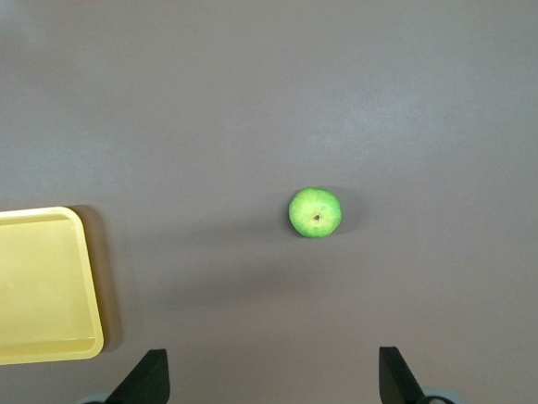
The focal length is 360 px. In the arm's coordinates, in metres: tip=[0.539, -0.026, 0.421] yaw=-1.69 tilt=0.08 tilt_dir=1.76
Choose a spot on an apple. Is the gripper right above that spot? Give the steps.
Apple: pixel (315, 213)
Where the gripper would land: (306, 230)
Offset right in the picture ≈ 0.012 m
Offset up in the picture ≈ 0.025 m
Picture right, in the arm's axes = (cos(yaw), sin(yaw)) = (cos(-1.69), sin(-1.69)) = (-0.119, -0.993)
Picture up, in the arm's axes = (-sin(yaw), cos(yaw)) = (0.993, -0.119)
Move = offset right · picture right + offset up · picture up = 0.012 · (-0.119, -0.993) + 0.025 · (0.993, -0.119) = (0.023, -0.015) m
New position = tip + move = (0.539, -0.026) + (0.023, -0.015) = (0.562, -0.041) m
Distance to move = √(0.023² + (-0.015)²) = 0.027 m
Lined up (within 0.02 m)? 0.027 ≥ 0.02, so no
